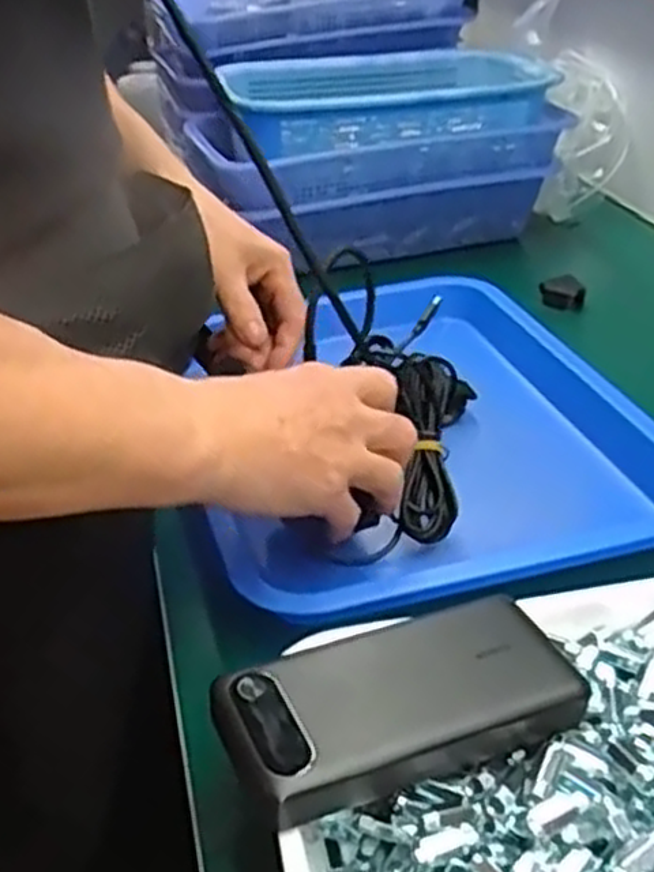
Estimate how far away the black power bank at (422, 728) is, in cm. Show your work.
Opposite edges: (230, 762), (560, 651)
Real size ≈ 15.2 cm
Size in pixels = √((560 − 230)² + (762 − 651)²) = 348 px
Focal length ≈ 950 px
Depth = focal length × real size ÷ size in pixels = 950 × 15.2 ÷ 348 = 41.5 cm
